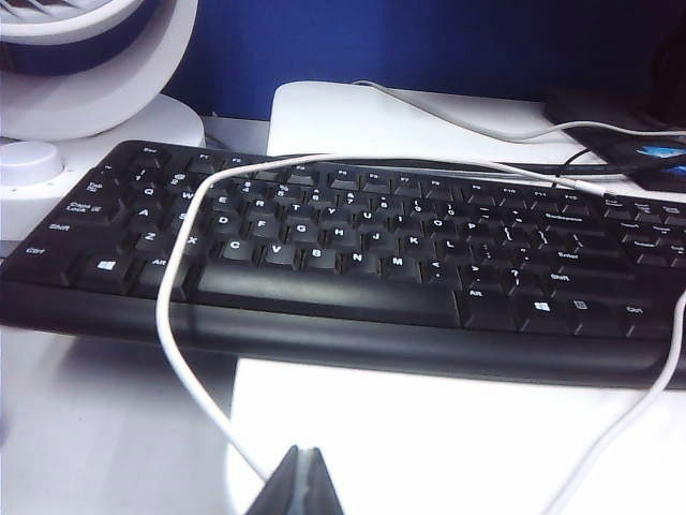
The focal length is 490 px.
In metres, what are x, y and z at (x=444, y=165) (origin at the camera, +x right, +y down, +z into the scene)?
(0.067, -0.068, 0.357)

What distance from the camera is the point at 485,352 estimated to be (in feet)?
0.646

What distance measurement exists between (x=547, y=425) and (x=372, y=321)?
0.255 feet

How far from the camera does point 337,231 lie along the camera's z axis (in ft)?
0.800

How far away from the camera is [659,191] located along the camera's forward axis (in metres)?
0.375

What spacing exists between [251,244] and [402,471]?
0.119 metres

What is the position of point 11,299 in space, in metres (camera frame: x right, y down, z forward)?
(-0.131, 0.016, 0.188)

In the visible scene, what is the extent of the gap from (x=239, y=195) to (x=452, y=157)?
190mm

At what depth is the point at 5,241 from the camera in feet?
0.956

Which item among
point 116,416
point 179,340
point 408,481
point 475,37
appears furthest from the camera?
point 475,37

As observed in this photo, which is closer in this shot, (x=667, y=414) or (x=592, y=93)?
(x=667, y=414)

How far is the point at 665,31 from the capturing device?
50.5 centimetres

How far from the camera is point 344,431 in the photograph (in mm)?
176

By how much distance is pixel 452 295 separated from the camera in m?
0.214

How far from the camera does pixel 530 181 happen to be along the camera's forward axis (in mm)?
359

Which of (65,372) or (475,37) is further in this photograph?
(475,37)

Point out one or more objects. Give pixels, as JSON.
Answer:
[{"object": "Type-C charging cable", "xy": [172, 354]}]

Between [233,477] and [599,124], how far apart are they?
42.2 centimetres
